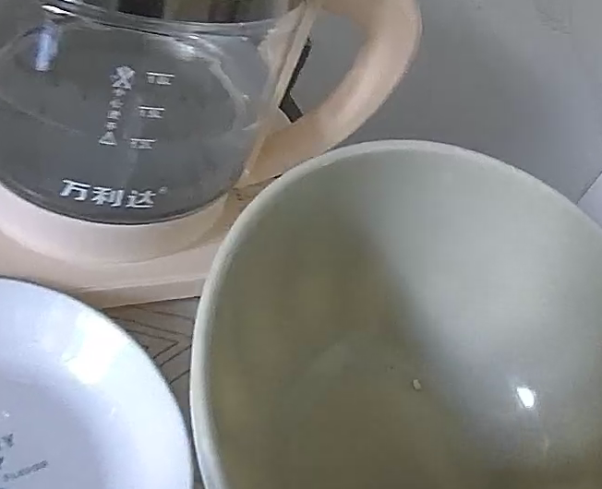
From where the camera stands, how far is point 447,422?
0.207 metres

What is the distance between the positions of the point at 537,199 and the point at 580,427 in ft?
0.230

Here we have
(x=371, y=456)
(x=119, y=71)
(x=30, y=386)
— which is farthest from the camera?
(x=30, y=386)

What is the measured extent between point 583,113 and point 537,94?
0.338ft

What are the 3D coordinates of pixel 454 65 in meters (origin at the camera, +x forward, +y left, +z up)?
(0.630, -0.145, 0.172)

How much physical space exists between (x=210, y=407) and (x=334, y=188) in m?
0.072

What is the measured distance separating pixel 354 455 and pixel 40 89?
0.185 metres

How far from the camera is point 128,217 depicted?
0.995ft

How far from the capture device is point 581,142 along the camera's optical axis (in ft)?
2.709

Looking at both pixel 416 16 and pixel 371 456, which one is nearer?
pixel 371 456

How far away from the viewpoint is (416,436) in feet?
0.661

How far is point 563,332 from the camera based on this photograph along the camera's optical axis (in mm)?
198

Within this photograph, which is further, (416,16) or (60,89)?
(416,16)

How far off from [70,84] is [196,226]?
0.356ft

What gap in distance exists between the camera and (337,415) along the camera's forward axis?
194 millimetres

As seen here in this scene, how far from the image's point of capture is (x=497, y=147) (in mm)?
763

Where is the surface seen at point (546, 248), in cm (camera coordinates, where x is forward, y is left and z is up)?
(19.7, -7.3, 0.0)

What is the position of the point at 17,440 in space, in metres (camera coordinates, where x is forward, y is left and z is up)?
(0.269, 0.122, -0.081)

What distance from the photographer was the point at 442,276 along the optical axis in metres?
0.205

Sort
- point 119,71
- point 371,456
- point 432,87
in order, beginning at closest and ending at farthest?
point 371,456 < point 119,71 < point 432,87

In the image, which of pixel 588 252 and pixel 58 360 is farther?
pixel 58 360

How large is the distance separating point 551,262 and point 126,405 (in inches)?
7.22

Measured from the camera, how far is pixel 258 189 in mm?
406
